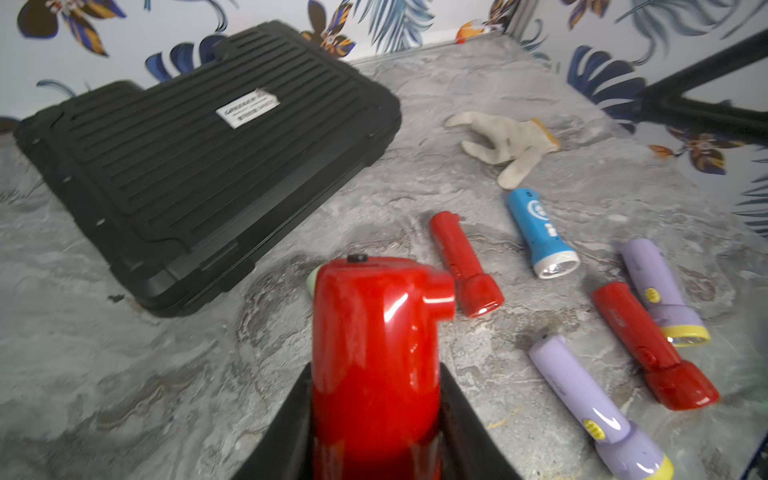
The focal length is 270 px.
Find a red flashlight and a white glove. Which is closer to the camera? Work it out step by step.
Red flashlight: pixel (478, 294), depth ≈ 28.3 cm
White glove: pixel (524, 141), depth ≈ 44.1 cm
Depths: 28.3 < 44.1
Answer: red flashlight
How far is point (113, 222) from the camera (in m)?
0.238
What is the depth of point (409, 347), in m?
0.066
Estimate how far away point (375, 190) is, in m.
0.380
